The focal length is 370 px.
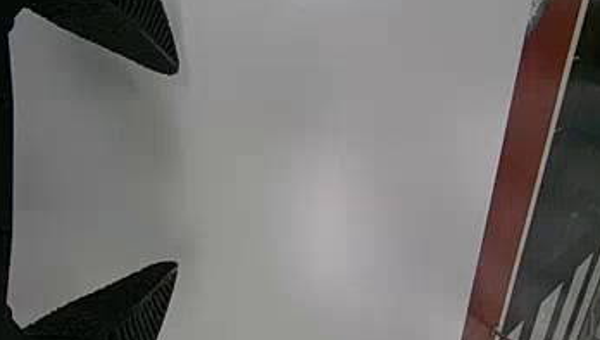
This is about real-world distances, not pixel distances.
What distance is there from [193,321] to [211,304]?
0.051 ft

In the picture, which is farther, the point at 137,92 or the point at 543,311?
the point at 543,311

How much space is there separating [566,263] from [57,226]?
481.1 cm

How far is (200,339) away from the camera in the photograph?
0.887ft

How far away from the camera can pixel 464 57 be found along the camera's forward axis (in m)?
0.340

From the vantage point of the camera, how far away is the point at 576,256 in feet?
13.091

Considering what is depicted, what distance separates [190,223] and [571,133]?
3409mm

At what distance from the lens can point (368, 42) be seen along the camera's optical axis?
0.268 m

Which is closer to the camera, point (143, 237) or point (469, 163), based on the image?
point (143, 237)

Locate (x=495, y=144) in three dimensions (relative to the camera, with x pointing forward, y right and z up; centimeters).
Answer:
(43.1, 23.5, 3.1)

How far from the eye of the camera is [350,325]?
14.75 inches

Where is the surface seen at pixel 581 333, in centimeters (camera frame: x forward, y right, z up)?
(535.5, 429.0, -249.8)

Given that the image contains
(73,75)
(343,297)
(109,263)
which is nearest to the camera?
(73,75)

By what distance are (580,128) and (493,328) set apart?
1.847 meters

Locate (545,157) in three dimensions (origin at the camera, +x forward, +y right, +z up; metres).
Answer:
(2.634, 1.824, 0.090)

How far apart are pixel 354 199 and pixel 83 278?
0.198 meters

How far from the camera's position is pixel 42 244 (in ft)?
0.631

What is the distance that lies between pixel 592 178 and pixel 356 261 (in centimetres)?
424.0

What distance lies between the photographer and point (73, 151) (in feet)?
0.613

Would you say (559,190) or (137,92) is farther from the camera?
(559,190)

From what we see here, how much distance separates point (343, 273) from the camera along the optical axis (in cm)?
34.0

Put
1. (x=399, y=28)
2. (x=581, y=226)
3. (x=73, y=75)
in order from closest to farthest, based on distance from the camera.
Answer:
(x=73, y=75) < (x=399, y=28) < (x=581, y=226)

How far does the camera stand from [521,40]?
389 millimetres
